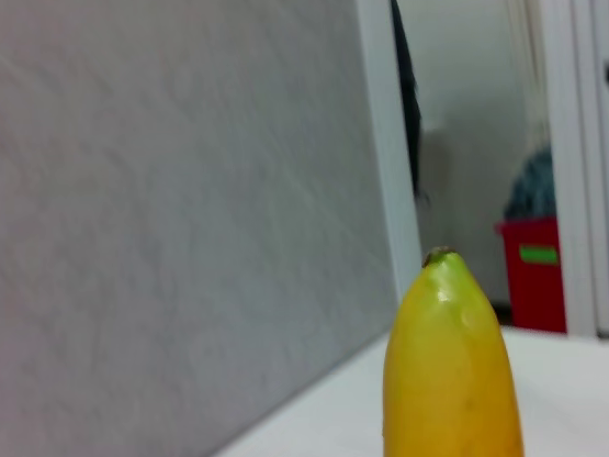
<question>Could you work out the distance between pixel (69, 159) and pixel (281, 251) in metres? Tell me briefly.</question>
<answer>Estimated: 0.260 metres.</answer>
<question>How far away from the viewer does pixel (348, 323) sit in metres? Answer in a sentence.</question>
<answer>The camera is 0.808 metres from pixel (348, 323).</answer>
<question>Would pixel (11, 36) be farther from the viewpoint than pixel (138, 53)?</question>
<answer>No.</answer>
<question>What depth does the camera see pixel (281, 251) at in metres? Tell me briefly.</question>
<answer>Maybe 0.719 metres.</answer>
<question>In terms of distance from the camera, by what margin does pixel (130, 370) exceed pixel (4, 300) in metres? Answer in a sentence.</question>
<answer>My estimate is 0.080 metres.</answer>
